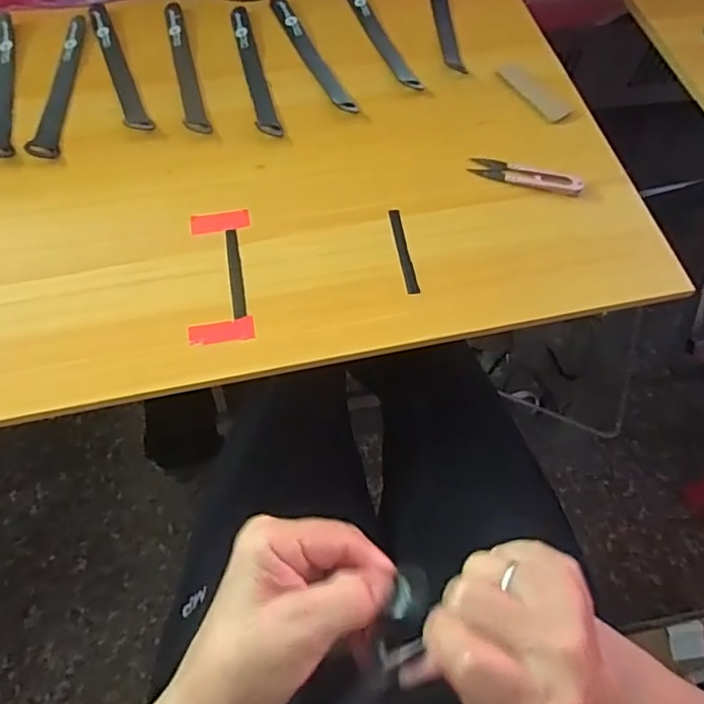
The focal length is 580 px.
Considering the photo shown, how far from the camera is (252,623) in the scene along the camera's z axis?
0.901ft

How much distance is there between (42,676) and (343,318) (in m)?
0.731

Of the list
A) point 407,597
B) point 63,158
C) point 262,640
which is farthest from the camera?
point 63,158

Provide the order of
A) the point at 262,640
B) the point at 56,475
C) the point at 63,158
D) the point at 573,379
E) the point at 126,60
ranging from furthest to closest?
the point at 573,379 > the point at 56,475 > the point at 126,60 > the point at 63,158 > the point at 262,640

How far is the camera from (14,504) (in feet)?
3.037

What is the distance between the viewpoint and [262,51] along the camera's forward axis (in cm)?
57.8

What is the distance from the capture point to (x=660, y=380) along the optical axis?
1.080m

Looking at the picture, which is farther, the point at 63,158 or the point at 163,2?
the point at 163,2

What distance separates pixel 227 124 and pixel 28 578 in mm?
738

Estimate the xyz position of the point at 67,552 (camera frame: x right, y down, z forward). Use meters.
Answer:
(-0.419, 0.288, 0.899)

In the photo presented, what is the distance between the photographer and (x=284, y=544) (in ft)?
0.960

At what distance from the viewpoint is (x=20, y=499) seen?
927mm

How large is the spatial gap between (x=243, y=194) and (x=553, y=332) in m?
0.731

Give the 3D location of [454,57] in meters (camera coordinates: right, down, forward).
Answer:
(0.110, -0.317, 0.591)

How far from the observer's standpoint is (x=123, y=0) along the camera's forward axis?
59.9cm

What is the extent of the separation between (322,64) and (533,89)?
0.219 m

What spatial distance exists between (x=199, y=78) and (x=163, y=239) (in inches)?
7.87

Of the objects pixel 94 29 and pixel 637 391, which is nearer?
pixel 94 29

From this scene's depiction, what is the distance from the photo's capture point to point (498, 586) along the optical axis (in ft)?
0.957

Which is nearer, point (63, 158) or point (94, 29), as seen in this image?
point (63, 158)

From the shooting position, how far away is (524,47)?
0.600 meters

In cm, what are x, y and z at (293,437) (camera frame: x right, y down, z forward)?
(-5.7, 8.1, 59.0)

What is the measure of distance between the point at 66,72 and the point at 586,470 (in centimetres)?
93.7
